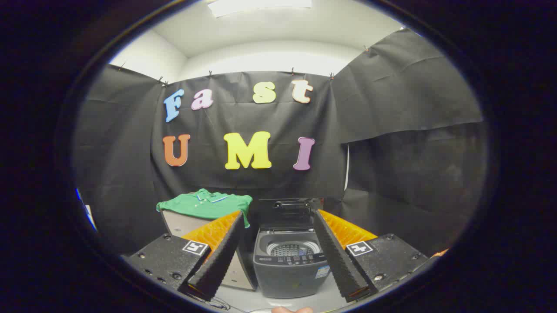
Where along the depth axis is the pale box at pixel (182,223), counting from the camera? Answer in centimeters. 38.4 centimeters
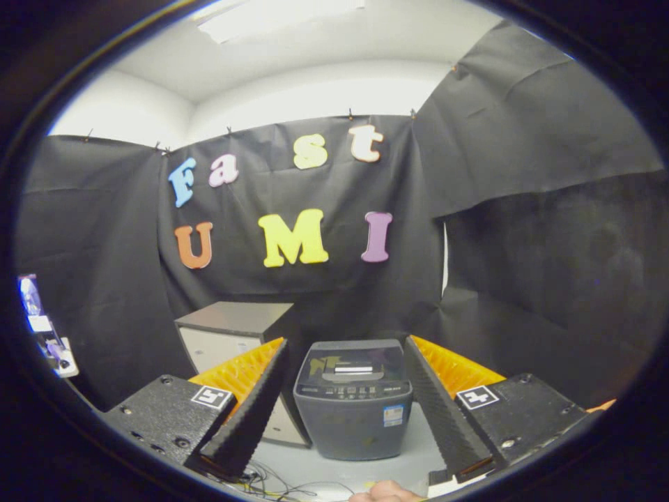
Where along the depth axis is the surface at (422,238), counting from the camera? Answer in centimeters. 109.9 centimeters
